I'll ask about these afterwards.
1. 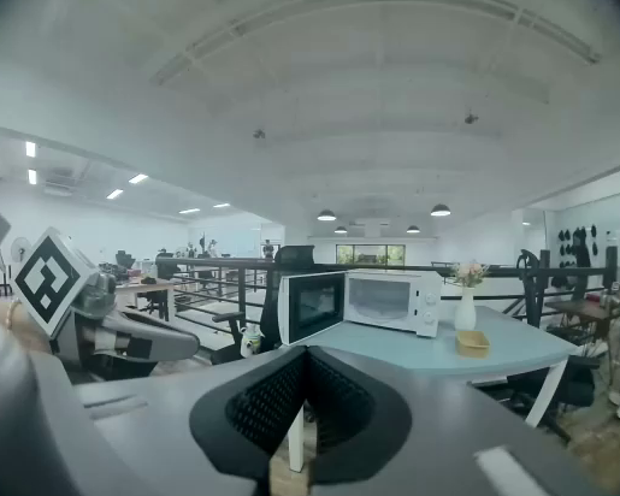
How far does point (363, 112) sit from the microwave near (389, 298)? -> 309.6 cm
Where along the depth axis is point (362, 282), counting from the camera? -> 81.0 cm
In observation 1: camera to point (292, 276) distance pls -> 60.0 cm
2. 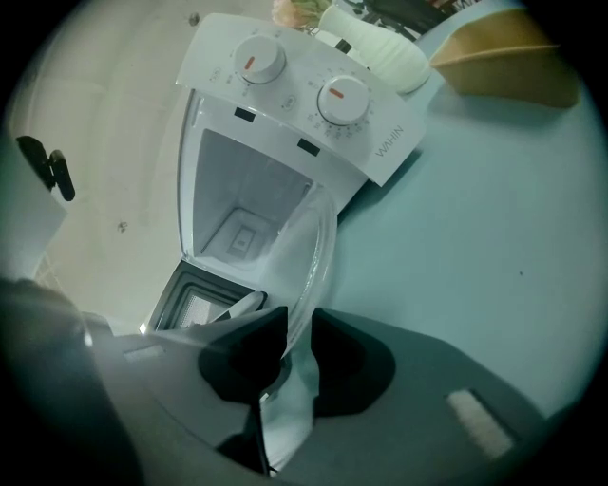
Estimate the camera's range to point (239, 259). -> 38.0 cm
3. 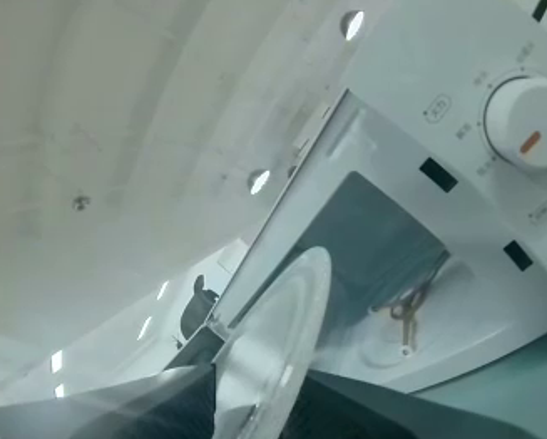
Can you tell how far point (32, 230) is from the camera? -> 203.9 cm
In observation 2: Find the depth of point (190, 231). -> 23.0 cm
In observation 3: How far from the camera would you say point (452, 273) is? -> 26.2 cm
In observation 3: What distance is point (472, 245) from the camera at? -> 14.4 cm
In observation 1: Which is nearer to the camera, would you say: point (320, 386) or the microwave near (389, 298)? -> point (320, 386)
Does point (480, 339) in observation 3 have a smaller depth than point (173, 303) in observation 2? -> yes
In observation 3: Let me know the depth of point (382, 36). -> 10.2 cm
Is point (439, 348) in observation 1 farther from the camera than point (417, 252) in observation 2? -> yes
